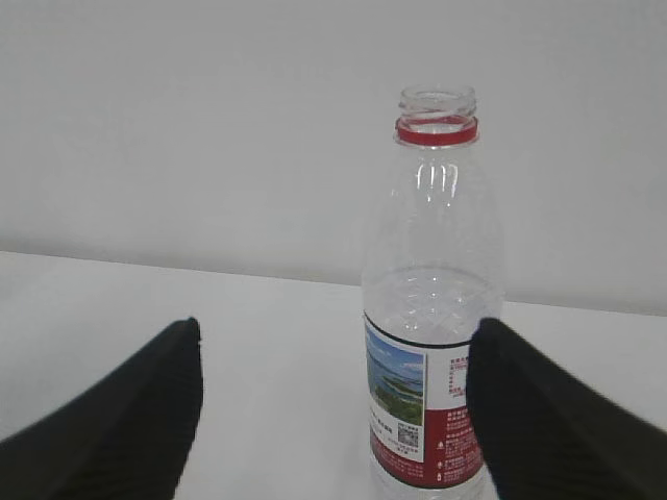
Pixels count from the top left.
Give me the direct distance from the spot at pixel (619, 254) to the spot at pixel (175, 365). Measure in meters.
0.431 m

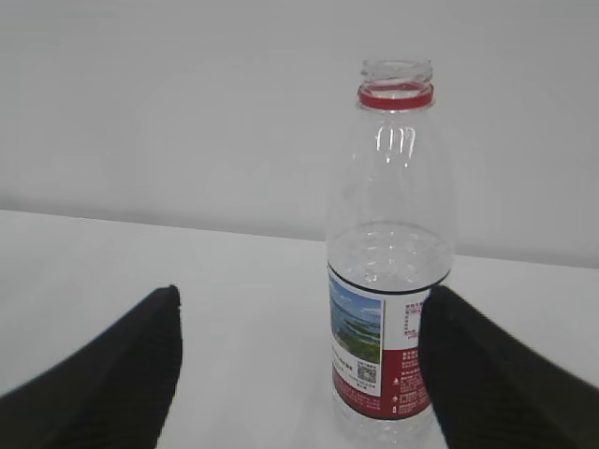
Give me the direct distance from the spot at pixel (105, 297) to the spot at pixel (366, 289). Measure in meters.
0.306 m

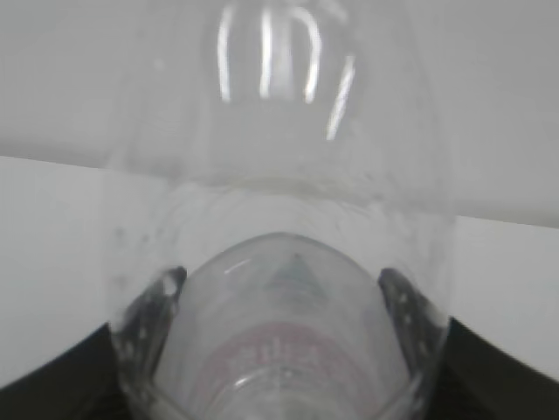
Give me the direct distance from the spot at pixel (79, 127) to the spot at pixel (524, 292). Measure in meters.
0.367 m

